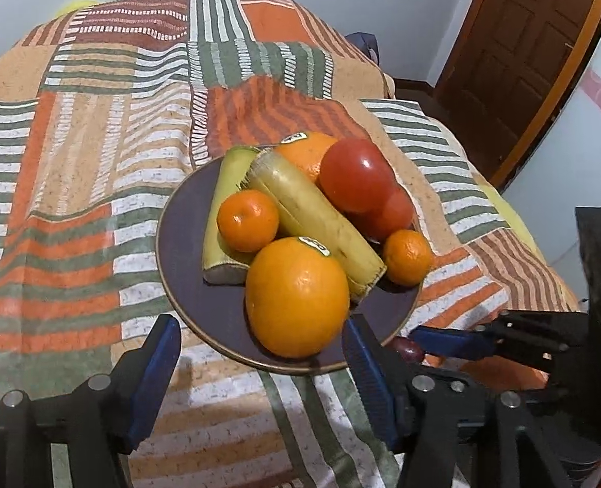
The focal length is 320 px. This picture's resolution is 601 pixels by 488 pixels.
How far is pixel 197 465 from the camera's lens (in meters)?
0.130

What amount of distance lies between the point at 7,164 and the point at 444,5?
226.1 centimetres

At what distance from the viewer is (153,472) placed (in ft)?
0.390

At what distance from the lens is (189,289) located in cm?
18.6

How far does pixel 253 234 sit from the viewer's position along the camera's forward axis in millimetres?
167

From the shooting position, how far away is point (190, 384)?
158mm

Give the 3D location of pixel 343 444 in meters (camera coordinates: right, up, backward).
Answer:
(0.028, -0.115, -0.155)

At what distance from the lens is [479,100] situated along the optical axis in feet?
5.494

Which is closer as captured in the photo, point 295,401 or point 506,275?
point 295,401

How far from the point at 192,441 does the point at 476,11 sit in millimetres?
2336

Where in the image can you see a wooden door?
[535, 34]

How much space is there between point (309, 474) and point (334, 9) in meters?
1.699

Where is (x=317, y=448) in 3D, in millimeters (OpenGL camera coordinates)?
(12, -114, -150)

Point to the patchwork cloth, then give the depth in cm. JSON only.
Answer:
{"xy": [56, 241], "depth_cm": 18.8}

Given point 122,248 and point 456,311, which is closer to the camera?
point 122,248

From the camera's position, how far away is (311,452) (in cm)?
14.8

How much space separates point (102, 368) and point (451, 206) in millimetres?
338

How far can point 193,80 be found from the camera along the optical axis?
1.110 feet

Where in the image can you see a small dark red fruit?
(409, 349)

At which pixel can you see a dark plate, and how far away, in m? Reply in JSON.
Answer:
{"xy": [184, 266], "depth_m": 0.195}
